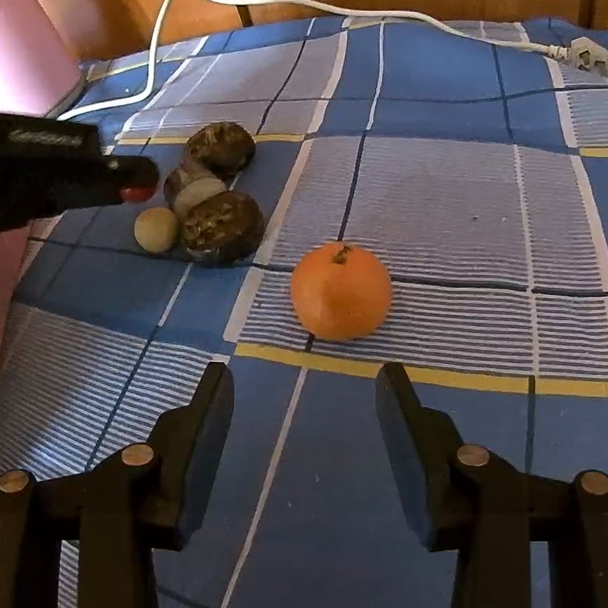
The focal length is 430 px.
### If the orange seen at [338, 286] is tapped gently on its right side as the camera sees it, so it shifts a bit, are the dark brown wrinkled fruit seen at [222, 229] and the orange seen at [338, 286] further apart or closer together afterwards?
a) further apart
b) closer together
b

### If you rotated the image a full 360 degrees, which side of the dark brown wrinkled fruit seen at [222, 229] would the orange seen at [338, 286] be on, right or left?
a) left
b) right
b

